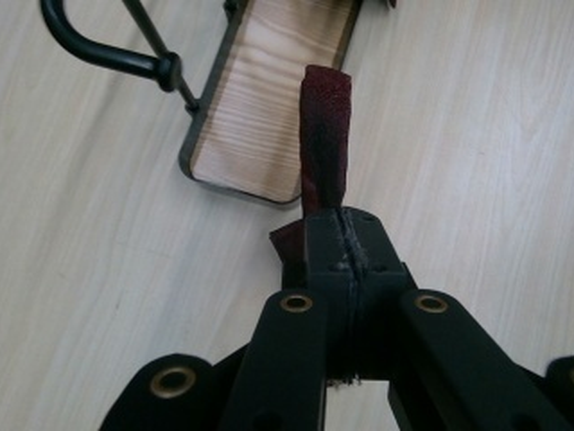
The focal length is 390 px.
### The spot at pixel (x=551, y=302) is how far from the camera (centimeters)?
28.5cm

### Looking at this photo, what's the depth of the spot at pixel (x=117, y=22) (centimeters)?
35.0cm

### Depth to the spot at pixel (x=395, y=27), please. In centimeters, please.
33.2cm

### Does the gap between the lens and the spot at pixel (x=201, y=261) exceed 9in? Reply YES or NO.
YES

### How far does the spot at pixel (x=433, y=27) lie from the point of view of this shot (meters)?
0.330m

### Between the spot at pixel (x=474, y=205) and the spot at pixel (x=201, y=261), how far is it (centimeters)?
22.0cm

